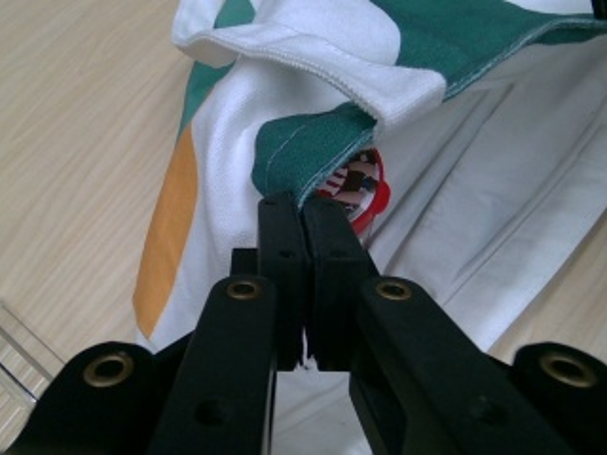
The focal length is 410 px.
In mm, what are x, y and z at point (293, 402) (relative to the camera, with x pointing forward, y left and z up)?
(221, 6, -94)

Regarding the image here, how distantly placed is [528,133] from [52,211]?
31.2cm

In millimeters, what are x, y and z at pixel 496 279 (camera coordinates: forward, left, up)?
(224, -100, -27)

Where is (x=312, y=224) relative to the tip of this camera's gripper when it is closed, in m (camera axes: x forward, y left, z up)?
(-0.013, -0.001, 0.003)

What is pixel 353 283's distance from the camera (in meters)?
0.084

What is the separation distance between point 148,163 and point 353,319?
0.239 meters

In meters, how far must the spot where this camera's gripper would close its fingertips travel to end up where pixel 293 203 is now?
0.009

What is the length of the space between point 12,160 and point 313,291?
0.304 metres

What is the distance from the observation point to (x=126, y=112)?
0.298 metres

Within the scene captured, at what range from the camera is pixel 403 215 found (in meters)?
0.244

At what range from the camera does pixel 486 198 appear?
249mm

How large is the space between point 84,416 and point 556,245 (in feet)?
0.789

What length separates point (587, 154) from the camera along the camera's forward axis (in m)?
0.254

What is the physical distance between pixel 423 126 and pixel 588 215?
10.5 cm

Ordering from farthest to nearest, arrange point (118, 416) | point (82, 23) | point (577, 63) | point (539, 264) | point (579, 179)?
point (82, 23) → point (577, 63) → point (579, 179) → point (539, 264) → point (118, 416)

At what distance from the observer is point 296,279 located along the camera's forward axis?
0.276ft

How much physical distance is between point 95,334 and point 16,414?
0.061 meters

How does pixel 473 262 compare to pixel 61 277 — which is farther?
pixel 61 277

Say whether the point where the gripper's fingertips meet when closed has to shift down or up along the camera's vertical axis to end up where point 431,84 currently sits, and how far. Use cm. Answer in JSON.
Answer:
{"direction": "up", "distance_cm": 3.9}

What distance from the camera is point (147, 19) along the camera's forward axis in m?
0.333

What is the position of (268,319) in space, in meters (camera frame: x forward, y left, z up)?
(0.068, 0.006, -0.015)

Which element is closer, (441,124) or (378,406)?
(378,406)

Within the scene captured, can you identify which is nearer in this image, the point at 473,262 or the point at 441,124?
the point at 473,262

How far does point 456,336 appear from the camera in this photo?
0.215 ft

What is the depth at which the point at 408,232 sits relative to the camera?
0.766 feet

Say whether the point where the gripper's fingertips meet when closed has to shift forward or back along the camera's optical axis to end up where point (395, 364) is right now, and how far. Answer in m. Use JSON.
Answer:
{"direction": "back", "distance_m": 0.050}

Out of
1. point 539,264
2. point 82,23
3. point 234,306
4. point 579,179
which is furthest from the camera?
point 82,23
